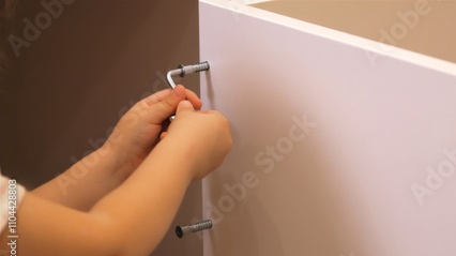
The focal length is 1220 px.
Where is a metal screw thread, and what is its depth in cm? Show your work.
Position in the image: (193, 228)
Endpoints: (176, 231), (211, 223)
Span in the image = √((211 − 176)² + (231 − 223)²) = 36 px
Actual span ≈ 3.6 cm
Distance = focal length × actual span / span in the image = 1220 × 3.6 / 36 = 122.0 cm
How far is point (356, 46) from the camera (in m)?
1.019
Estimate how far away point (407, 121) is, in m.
1.004
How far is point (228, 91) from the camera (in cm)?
117.4
